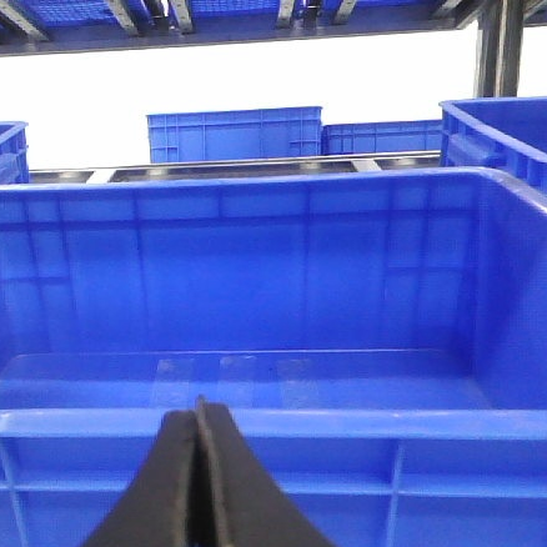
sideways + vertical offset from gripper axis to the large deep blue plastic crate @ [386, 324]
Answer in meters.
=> right: 0.167, down: 0.146
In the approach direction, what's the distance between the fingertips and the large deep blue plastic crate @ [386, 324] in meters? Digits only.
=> 0.388
